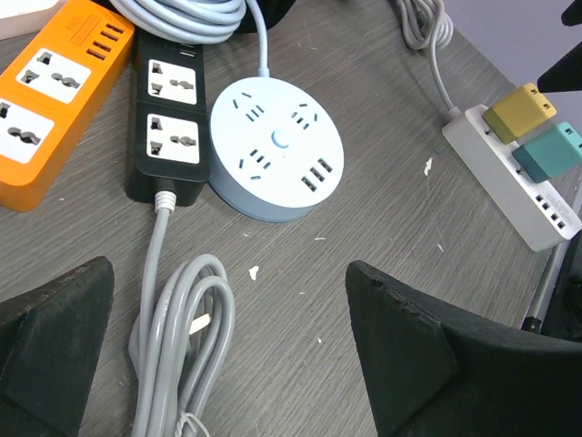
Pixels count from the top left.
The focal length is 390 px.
> Is the teal plug at pixel column 557, row 149 close enough for the gripper's fingertips, given they can travel 20 cm at most?
No.
> Which side should the yellow plug at pixel column 523, row 109 be moved toward, right or left in this photo, to come in line with the gripper?
Left.
